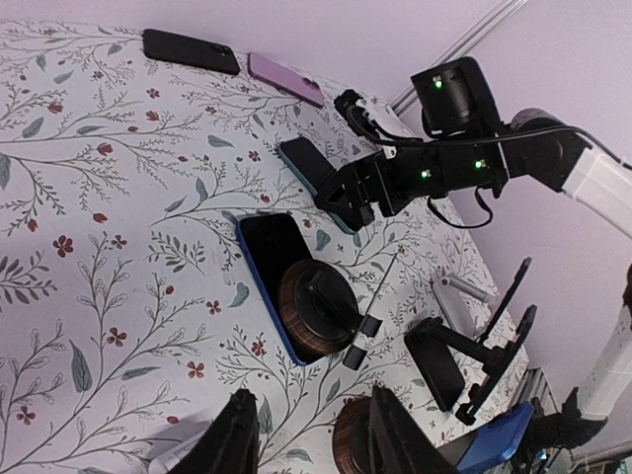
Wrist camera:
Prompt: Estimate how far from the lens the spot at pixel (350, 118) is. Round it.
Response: Maybe 14 in.

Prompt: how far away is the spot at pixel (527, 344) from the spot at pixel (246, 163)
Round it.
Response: Somewhere around 28 in.

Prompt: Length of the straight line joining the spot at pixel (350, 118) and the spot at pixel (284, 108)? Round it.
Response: Somewhere around 6 in.

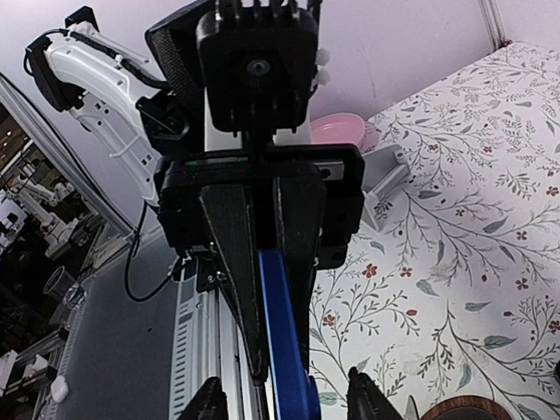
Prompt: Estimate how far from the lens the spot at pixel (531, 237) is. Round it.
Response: Maybe 12 in.

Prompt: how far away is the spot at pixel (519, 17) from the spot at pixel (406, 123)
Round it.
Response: Somewhere around 16 in.

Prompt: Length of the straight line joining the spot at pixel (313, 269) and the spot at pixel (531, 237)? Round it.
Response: Somewhere around 12 in.

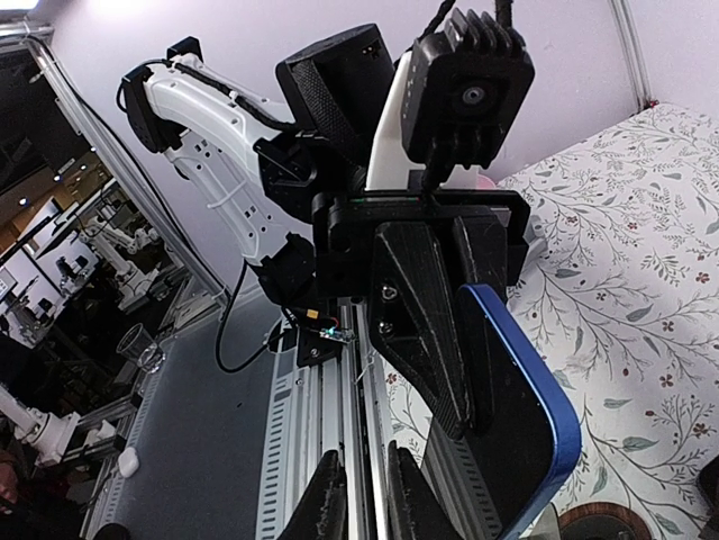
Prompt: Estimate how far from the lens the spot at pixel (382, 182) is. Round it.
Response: Maybe 7 in.

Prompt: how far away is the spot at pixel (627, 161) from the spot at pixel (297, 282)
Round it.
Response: Somewhere around 22 in.

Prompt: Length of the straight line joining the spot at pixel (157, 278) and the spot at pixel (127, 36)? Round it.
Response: Somewhere around 36 in.

